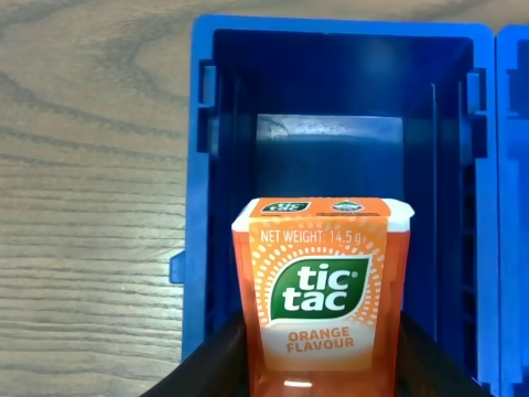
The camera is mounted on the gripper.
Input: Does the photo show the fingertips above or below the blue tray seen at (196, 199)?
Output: below
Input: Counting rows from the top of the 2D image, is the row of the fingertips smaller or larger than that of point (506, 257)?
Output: larger
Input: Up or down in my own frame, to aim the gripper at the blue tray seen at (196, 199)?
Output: up
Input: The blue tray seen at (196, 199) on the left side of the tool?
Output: yes
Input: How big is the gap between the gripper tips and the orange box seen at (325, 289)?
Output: approximately 26 millimetres
